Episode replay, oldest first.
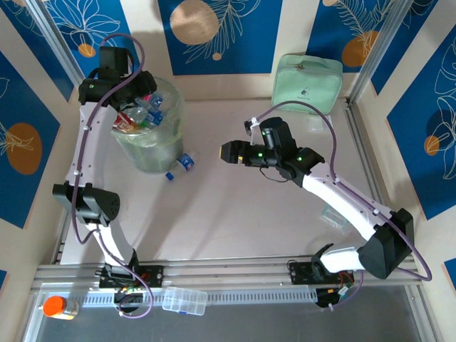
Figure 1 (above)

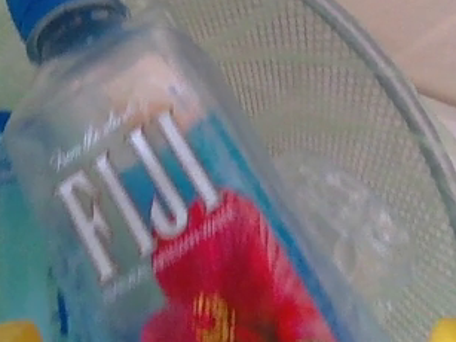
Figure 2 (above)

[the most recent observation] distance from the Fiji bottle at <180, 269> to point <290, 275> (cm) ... 2.2
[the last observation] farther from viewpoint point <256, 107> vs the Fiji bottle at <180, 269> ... point <256, 107>
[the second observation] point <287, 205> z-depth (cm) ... 12.8
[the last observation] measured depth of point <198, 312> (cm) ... 11.7
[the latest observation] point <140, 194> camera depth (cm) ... 12.4
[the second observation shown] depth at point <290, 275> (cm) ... 11.6
